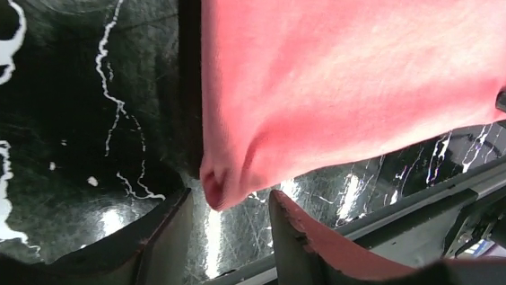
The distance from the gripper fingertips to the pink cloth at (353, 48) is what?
Roughly 85 millimetres.
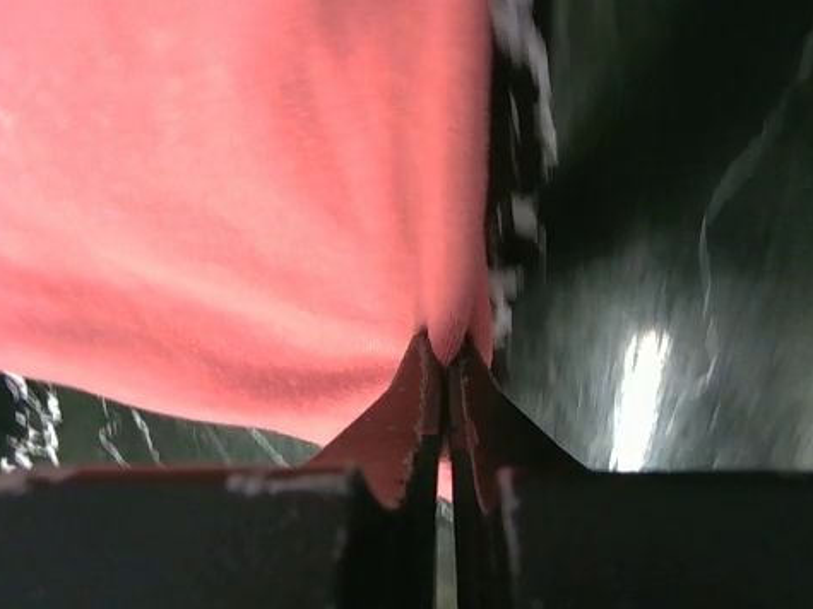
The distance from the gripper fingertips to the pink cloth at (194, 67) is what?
Roughly 78 millimetres.
